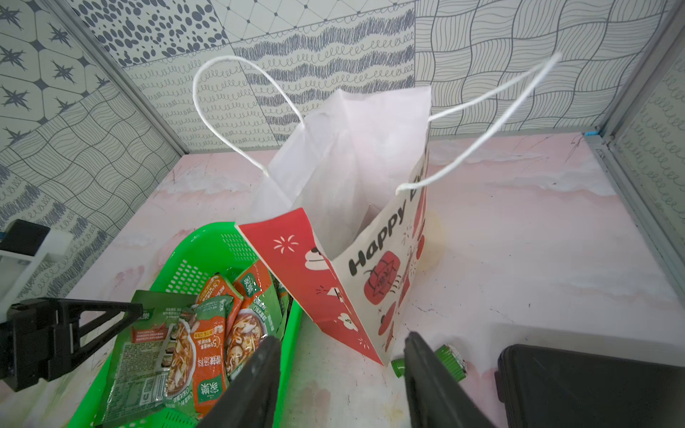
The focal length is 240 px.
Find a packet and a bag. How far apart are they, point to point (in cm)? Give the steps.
Packet: at (141, 358), depth ≈ 34.4 cm
Bag: at (310, 235), depth ≈ 20.5 cm
Gap in the image plane ≈ 31.7 cm
Depth gap = 34.4 − 20.5 = 13.9 cm
Straight-line distance = √(gap in the image plane² + depth gap²) = √(31.7² + 13.9²) = 34.6 cm
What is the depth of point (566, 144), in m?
0.49
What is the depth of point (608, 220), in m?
0.38
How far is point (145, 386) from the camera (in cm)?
34.5
